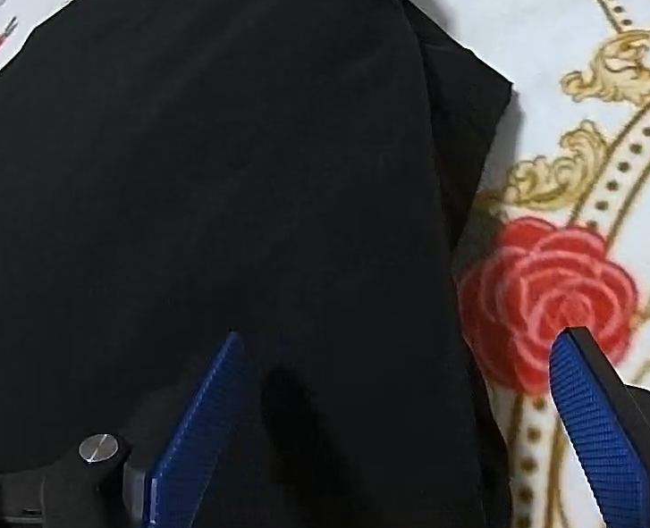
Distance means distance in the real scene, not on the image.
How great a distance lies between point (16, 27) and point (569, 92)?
872 mm

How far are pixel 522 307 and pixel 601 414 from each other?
0.098 metres

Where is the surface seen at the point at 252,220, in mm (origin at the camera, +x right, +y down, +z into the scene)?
(-23, -14, 176)

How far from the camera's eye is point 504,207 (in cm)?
19.9

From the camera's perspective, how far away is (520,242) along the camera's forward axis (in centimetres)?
19.0

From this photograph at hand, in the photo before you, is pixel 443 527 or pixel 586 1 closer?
pixel 443 527

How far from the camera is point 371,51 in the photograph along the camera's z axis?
185mm

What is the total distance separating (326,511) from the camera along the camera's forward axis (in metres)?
0.141

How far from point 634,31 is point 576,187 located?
89 millimetres

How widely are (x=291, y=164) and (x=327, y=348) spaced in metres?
0.062

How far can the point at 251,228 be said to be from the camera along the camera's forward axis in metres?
0.175

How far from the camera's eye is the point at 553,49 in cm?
21.9

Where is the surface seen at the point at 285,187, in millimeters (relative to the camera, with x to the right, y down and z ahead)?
(-13, -25, 176)

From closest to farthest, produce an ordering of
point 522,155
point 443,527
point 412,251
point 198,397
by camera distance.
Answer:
point 198,397, point 443,527, point 412,251, point 522,155

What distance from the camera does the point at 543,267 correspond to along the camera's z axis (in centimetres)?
18.1

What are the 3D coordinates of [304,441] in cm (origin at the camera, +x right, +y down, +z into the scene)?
(-0.7, 4.9, 14.7)

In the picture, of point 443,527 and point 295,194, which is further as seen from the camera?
point 295,194

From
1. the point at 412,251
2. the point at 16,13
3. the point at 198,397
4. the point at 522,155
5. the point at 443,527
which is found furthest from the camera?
the point at 16,13

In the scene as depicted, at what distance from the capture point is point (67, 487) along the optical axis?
0.230 ft

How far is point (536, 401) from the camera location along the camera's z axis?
0.163m

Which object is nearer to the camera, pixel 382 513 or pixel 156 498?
pixel 156 498

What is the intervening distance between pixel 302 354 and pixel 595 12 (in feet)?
0.672

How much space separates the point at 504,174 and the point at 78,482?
18.4cm
